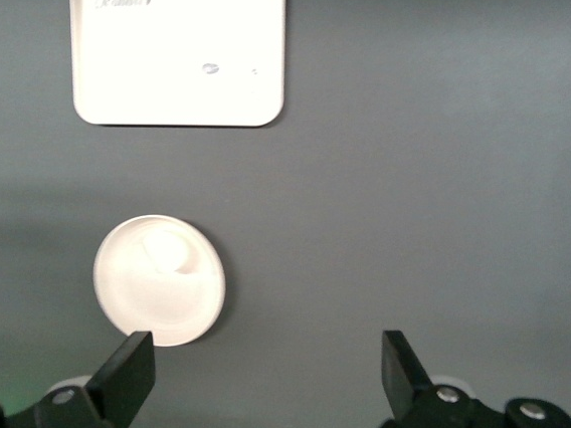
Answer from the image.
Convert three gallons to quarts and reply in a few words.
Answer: Twelve quarts
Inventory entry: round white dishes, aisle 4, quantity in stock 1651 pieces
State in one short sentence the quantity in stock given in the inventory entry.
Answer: The quantity in stock is 1651 pieces.
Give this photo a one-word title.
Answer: Tabletop
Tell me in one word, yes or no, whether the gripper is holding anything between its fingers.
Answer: No
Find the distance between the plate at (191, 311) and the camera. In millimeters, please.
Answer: It's about 586 millimeters away.
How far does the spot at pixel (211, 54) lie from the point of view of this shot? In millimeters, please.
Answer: Estimated at 534 millimeters.
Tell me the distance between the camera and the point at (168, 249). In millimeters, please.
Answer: I'd say 575 millimeters.
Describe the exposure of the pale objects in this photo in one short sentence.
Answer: The pale objects are bright and look overexposed, with little surface detail.
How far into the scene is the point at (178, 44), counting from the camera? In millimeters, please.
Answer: Approximately 538 millimeters.
